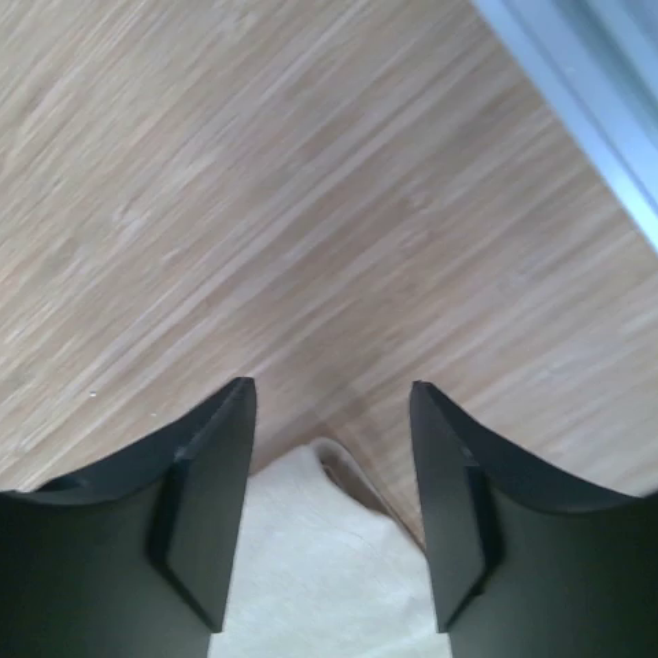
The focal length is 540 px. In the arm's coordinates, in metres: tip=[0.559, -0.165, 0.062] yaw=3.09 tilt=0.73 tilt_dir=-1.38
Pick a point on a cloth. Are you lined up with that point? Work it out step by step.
Cloth: pixel (329, 581)
Going straight down, the gripper lands at: (355, 360)
Gap right in the picture ≈ -0.008 m
Gap up in the picture ≈ -0.089 m
Picture right, in the arm's axes = (cos(yaw), sin(yaw)) = (cos(3.09), sin(3.09)) = (-0.999, 0.052)
Picture up, in the arm's axes = (-sin(yaw), cos(yaw)) = (-0.052, -0.999)
Move = gap right × picture right + gap up × picture up = -0.008 × (-0.999, 0.052) + (-0.089) × (-0.052, -0.999) = (0.013, 0.088) m
Goal = tip + move = (0.559, -0.165) + (0.013, 0.088) = (0.572, -0.077) m
Distance to move = √(0.013² + 0.088²) = 0.089 m
Lined up (within 0.02 m)? 0.089 ≥ 0.02, so no
